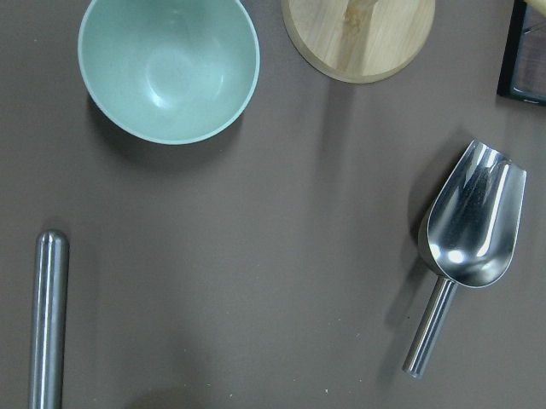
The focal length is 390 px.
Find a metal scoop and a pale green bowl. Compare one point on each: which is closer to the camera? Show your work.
Metal scoop: at (469, 226), depth ≈ 38.8 cm
Pale green bowl: at (169, 67), depth ≈ 34.8 cm
Compare the depths: 34.8 < 38.8
Closer: pale green bowl
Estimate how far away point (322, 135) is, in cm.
38.1
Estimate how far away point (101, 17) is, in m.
0.30
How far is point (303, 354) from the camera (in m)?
0.40
